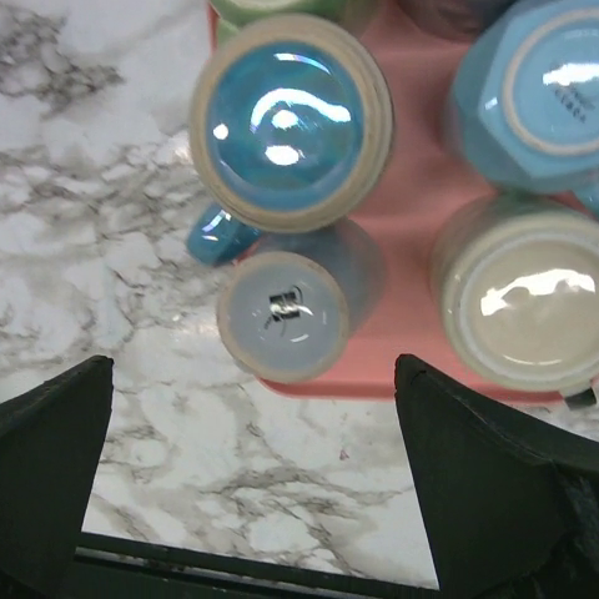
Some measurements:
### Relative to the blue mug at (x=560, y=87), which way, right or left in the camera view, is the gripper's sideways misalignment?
Left.

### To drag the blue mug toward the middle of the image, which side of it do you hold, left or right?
Left.

